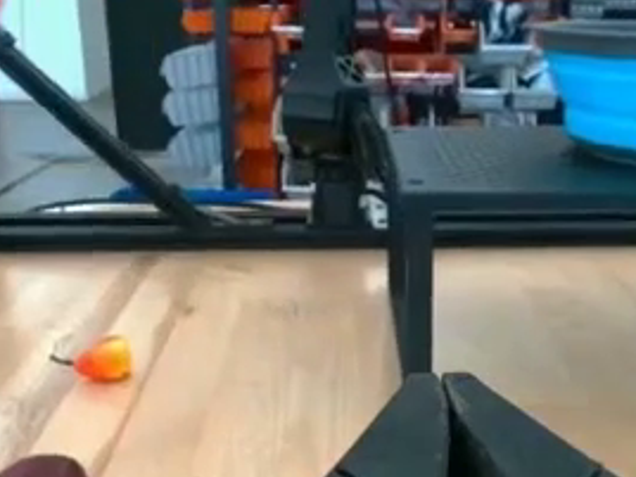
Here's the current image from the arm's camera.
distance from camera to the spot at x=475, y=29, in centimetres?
approximately 256.9 centimetres
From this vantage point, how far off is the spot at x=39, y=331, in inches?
approximately 24.9 inches
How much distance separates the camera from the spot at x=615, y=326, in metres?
approximately 0.607 metres
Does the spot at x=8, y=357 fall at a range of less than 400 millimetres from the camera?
no
